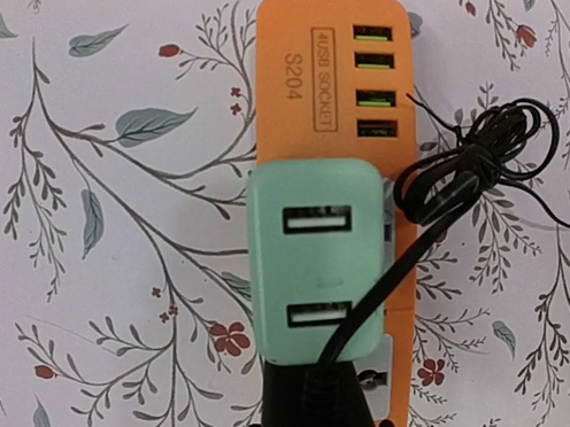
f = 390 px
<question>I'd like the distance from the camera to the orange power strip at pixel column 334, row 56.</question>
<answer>The orange power strip at pixel column 334, row 56 sits about 4.4in away.</answer>
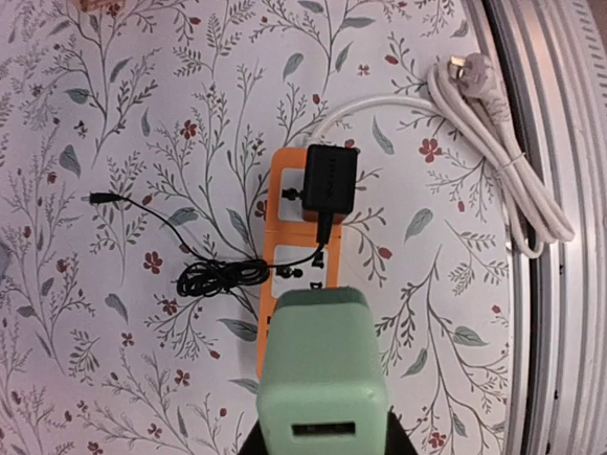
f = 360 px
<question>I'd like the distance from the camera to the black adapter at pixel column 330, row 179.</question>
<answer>The black adapter at pixel column 330, row 179 sits about 6.9in away.</answer>
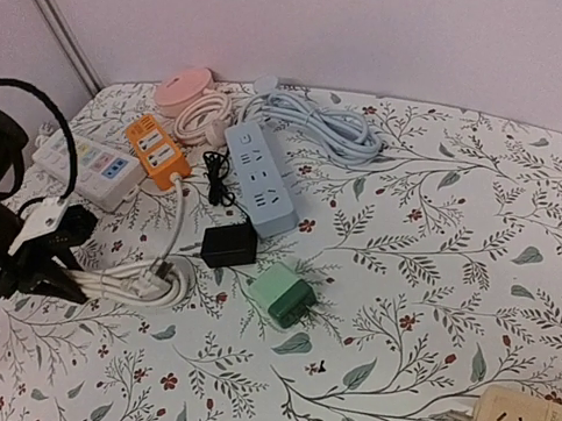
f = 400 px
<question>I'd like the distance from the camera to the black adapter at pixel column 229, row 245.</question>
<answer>The black adapter at pixel column 229, row 245 sits about 14.5in away.</answer>
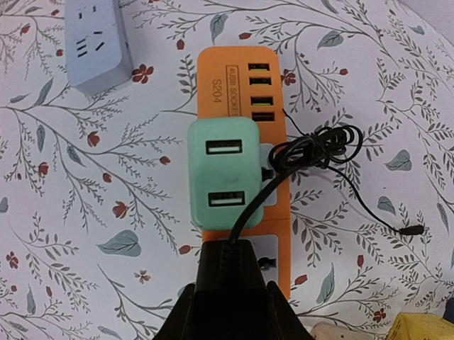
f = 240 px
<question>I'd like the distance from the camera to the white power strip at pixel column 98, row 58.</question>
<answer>The white power strip at pixel column 98, row 58 sits about 5.3in away.</answer>
